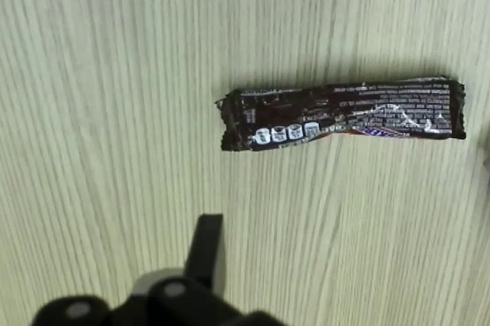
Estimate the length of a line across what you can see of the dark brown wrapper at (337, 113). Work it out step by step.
True span ~ 12.3 cm
Edges: (223, 120), (461, 107)
Apparent span = sqrt((461 - 223)**2 + (120 - 107)**2) = 238 px
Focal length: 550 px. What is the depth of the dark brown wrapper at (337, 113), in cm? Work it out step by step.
Depth = focal length * true span / apparent span = 550 * 12.3 / 238 = 28.4 cm
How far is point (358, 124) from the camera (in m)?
0.28
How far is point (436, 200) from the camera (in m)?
0.33
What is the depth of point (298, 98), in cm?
27.9
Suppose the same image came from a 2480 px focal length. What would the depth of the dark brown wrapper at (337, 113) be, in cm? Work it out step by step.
Depth = focal length * true span / apparent span = 2480 * 12.3 / 238 = 128.2 cm
